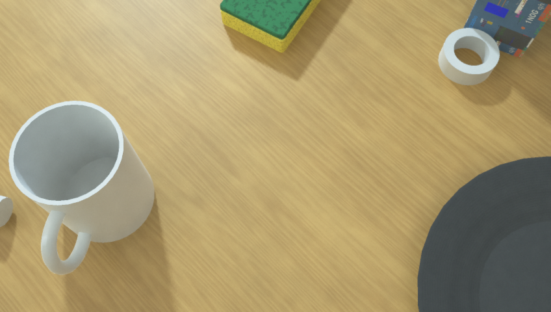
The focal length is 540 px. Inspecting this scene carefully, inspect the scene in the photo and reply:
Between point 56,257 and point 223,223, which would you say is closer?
point 56,257

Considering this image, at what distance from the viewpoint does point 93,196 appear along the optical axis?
0.360m

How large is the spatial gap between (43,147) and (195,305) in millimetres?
166

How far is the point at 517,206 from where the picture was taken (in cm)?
44.2

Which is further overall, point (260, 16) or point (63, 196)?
point (260, 16)

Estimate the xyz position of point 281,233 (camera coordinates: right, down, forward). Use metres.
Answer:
(0.005, 0.063, 0.446)

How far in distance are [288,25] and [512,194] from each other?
24.1cm

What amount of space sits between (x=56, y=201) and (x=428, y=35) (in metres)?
0.364

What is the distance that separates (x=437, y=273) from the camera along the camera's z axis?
416mm

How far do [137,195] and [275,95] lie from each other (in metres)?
0.158

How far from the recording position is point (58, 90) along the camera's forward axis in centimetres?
50.2

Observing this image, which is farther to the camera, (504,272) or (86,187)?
(86,187)

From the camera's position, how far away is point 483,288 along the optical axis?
42.2 cm

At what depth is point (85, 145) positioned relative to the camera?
0.443 m

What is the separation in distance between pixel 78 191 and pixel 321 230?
0.206m

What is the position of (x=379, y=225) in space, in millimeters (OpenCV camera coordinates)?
(85, 57, 447)

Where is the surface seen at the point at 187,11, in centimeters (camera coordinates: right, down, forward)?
(-8.7, -14.2, 53.6)

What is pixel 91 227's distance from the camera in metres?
0.404

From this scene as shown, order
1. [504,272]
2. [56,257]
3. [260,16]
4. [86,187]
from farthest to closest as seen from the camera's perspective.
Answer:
[260,16], [86,187], [504,272], [56,257]

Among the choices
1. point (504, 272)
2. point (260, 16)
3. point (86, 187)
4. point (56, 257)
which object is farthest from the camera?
point (260, 16)

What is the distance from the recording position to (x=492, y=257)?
1.416 ft

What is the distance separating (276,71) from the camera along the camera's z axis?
1.665 ft

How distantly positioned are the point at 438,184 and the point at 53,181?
12.46 inches
